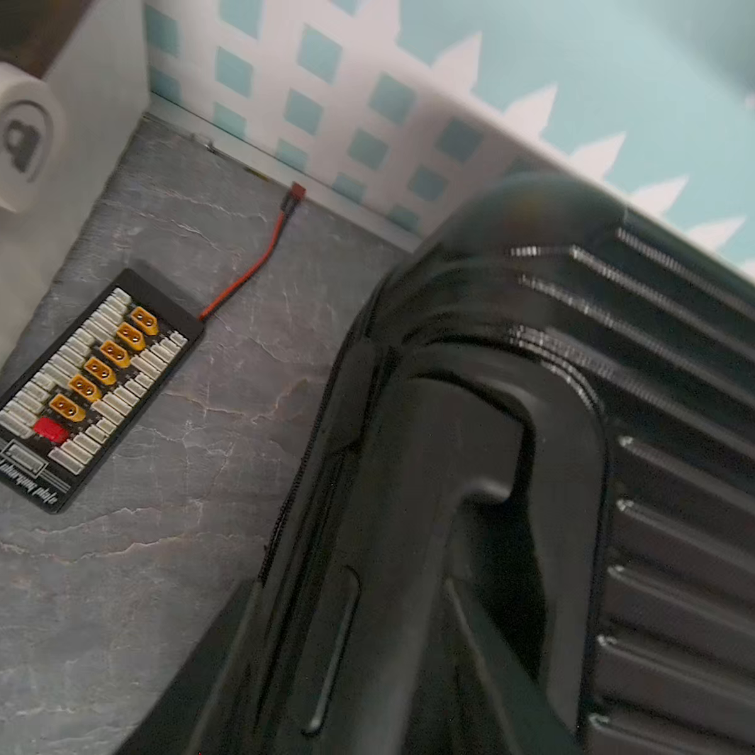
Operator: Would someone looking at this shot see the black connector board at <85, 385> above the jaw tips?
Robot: yes
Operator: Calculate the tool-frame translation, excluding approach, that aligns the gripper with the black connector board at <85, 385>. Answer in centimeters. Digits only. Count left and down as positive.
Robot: +16.1, +3.9
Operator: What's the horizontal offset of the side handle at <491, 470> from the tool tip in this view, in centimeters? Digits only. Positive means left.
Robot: -4.5
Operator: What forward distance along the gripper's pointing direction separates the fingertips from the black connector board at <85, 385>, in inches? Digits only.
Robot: 6.6
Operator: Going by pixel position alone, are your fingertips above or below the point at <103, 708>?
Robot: above
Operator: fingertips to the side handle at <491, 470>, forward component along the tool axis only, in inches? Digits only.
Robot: 1.6
